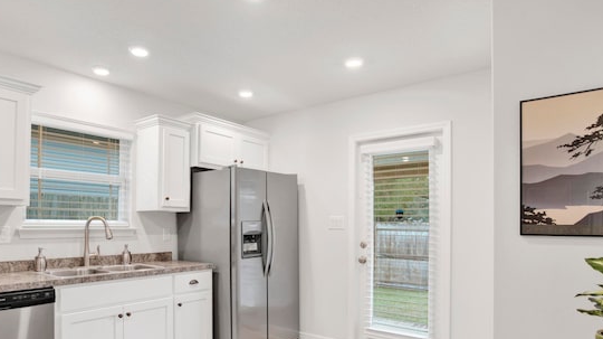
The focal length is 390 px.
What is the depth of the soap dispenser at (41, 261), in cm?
298.2
